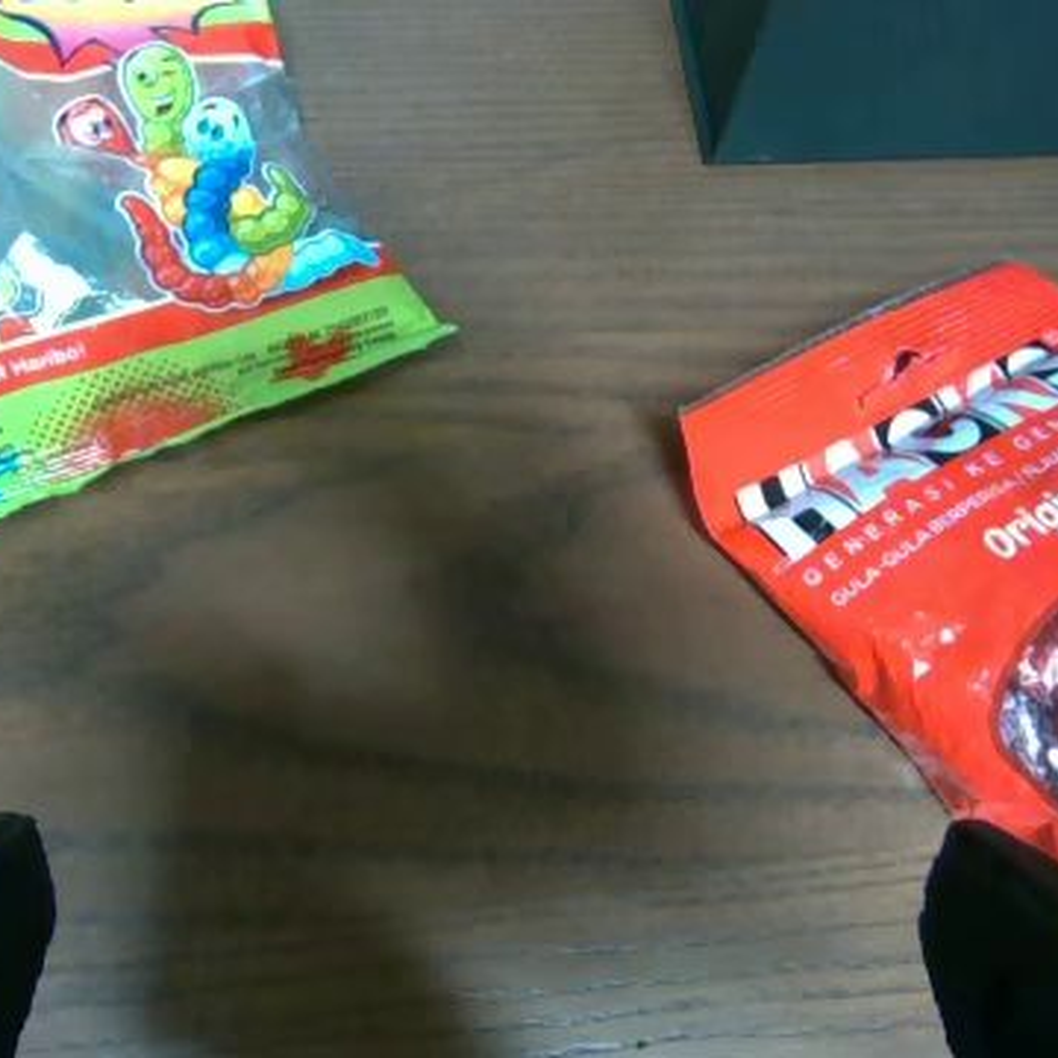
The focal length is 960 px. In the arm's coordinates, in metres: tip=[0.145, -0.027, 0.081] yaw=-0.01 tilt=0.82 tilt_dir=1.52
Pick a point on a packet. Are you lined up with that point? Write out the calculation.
Packet: at (974, 501)
Spot straight below the gripper: (449, 877)
Offset right in the image ≈ 0.100 m
Offset up in the image ≈ 0.069 m
Image right, in the arm's axes = (cos(yaw), sin(yaw)) = (cos(-0.01), sin(-0.01)) = (1.000, -0.010)
Image up, in the arm's axes = (-sin(yaw), cos(yaw)) = (0.010, 1.000)
Move = offset right × image right + offset up × image up = 0.100 × (1.000, -0.010) + 0.069 × (0.010, 1.000) = (0.101, 0.068) m
Target = tip + move = (0.145, -0.027) + (0.101, 0.068) = (0.246, 0.041) m
Distance to move = √(0.101² + 0.068²) = 0.122 m
Lined up (within 0.02 m)? 0.122 ≥ 0.02, so no
